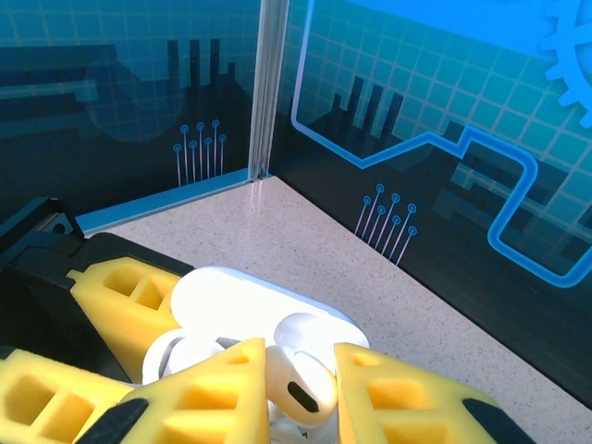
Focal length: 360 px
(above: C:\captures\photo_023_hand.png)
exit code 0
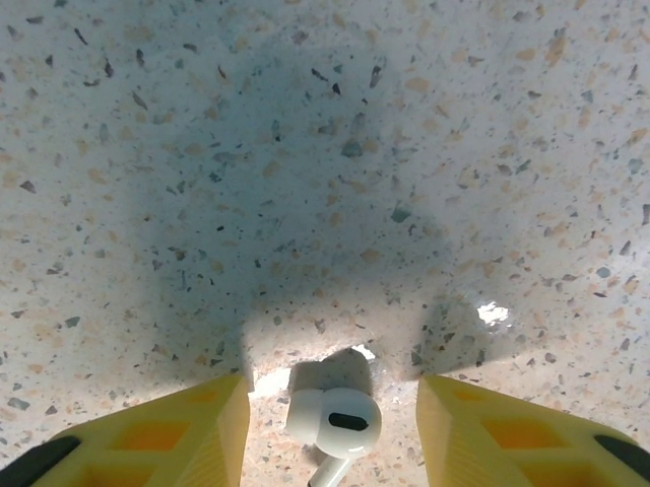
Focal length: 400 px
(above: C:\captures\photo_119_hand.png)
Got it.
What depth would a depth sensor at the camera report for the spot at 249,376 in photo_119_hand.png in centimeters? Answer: Around 9.7 centimeters.
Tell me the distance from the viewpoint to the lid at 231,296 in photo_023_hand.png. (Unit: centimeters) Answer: Around 10.4 centimeters.
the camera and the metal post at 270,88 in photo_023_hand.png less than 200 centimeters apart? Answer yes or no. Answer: Yes.
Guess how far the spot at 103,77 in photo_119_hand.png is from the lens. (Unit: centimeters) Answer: Around 7.4 centimeters.
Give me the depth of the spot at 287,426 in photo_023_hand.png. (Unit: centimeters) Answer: Around 9.9 centimeters.
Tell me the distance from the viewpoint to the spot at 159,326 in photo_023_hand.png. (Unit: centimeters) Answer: Around 10.9 centimeters.
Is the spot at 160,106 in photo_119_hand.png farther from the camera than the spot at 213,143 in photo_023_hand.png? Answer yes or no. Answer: No.
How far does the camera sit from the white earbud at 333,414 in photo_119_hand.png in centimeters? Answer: Around 8.9 centimeters.
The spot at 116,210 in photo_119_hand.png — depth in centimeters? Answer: Around 8.2 centimeters.
